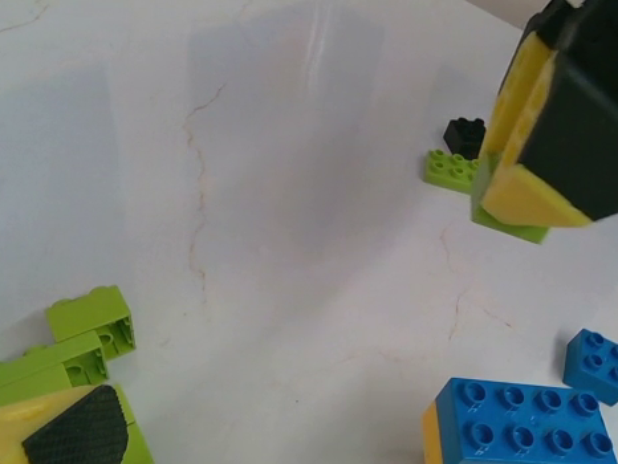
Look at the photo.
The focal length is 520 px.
From the camera's view, which side of the gripper, right or left, is opposite the side the lime green brick at [100, 312] is on?
Answer:
right
From the camera's view, which of right or left makes the statement 'the lime green brick at [100, 312] lies to the ___ of the small blue brick at [598, 365]' true?
Answer:
left
